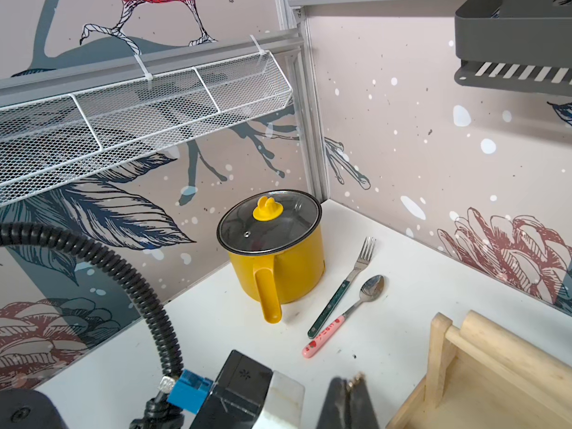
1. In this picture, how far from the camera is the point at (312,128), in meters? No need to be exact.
0.73 m
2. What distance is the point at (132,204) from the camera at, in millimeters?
599 mm
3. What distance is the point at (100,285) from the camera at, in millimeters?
611 mm
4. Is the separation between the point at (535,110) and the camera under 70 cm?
Yep
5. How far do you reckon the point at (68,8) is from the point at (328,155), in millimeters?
493 mm
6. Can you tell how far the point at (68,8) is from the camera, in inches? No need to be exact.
19 in
